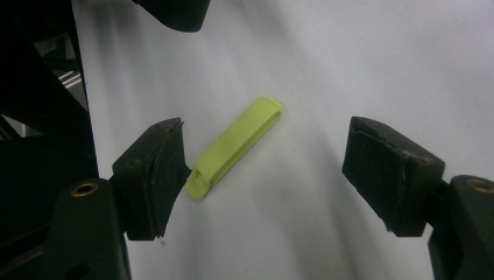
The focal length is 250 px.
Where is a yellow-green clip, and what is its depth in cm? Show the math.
Position in the image: (233, 146)
Edges: (188, 191), (275, 100)
Size in pixels = √((275 − 188)² + (191 − 100)²) = 126 px
Physical size ≈ 6.7 cm
Distance = focal length × physical size ÷ size in pixels = 250 × 6.7 ÷ 126 = 13.3 cm
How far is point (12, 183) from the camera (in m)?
0.170
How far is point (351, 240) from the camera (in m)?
0.113
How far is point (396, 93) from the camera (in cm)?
12.9
